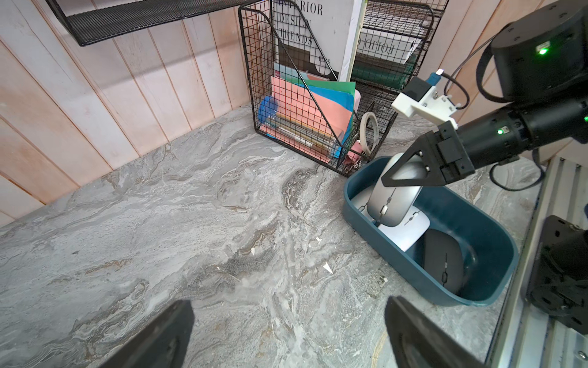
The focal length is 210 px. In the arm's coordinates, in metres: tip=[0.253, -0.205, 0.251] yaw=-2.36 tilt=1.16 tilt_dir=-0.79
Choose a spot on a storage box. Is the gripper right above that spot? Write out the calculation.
Storage box: pixel (483, 232)
Spot straight below the gripper: (292, 347)
Gap right in the image ≈ 0.321 m
Gap up in the image ≈ 0.141 m
Image right, in the arm's axes = (cos(yaw), sin(yaw)) = (cos(-2.36), sin(-2.36)) = (-0.710, -0.704)
Image up, in the arm's axes = (-sin(yaw), cos(yaw)) = (0.704, -0.710)
Move = gap right × image right + gap up × image up = 0.321 × (-0.710, -0.704) + 0.141 × (0.704, -0.710) = (-0.129, -0.326) m
New position = tip + move = (0.253, -0.205) + (-0.129, -0.326) = (0.124, -0.531) m
Distance to move = √((-0.129)² + (-0.326)²) = 0.351 m
Lined up (within 0.02 m)? 0.351 ≥ 0.02, so no
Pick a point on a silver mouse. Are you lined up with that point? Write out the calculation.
Silver mouse: pixel (392, 201)
Spot straight below the gripper: (292, 347)
Gap right in the image ≈ 0.161 m
Gap up in the image ≈ 0.168 m
Image right, in the arm's axes = (cos(yaw), sin(yaw)) = (cos(-2.36), sin(-2.36)) = (-0.710, -0.704)
Image up, in the arm's axes = (-sin(yaw), cos(yaw)) = (0.704, -0.710)
Move = gap right × image right + gap up × image up = 0.161 × (-0.710, -0.704) + 0.168 × (0.704, -0.710) = (0.004, -0.233) m
New position = tip + move = (0.253, -0.205) + (0.004, -0.233) = (0.257, -0.438) m
Distance to move = √(0.004² + (-0.233)²) = 0.233 m
Lined up (within 0.02 m)? 0.233 ≥ 0.02, so no
